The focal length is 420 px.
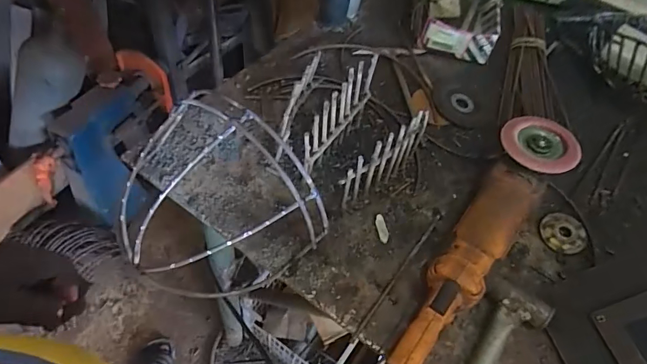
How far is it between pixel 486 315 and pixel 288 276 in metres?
0.224

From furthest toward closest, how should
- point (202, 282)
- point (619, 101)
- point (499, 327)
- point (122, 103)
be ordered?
1. point (202, 282)
2. point (122, 103)
3. point (619, 101)
4. point (499, 327)

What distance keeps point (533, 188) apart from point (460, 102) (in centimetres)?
21.3

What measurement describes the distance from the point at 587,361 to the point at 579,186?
0.252m

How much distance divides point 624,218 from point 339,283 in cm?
40.1

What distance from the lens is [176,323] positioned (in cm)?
128.2

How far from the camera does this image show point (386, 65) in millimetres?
714

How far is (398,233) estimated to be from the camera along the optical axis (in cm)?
52.5

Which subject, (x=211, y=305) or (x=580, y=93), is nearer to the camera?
(x=580, y=93)

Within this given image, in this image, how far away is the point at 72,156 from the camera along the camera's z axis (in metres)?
1.172

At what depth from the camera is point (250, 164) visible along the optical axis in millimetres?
548

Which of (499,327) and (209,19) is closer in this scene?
(499,327)

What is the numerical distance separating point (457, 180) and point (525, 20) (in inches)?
16.41

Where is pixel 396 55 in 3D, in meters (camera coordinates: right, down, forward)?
(0.124, -0.216, 0.713)

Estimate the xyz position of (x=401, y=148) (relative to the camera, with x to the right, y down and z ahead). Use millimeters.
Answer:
(99, -42, 531)

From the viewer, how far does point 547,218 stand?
54.7 centimetres

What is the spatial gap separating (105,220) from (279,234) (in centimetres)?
110.3

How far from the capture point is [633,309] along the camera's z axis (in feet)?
1.379

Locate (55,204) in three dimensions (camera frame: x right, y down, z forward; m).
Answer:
(-0.853, 0.071, 1.330)

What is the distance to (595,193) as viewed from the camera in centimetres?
58.4

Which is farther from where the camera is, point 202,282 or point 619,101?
point 202,282

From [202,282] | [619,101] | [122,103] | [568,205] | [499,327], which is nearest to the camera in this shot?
[499,327]

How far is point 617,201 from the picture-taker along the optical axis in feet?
1.900
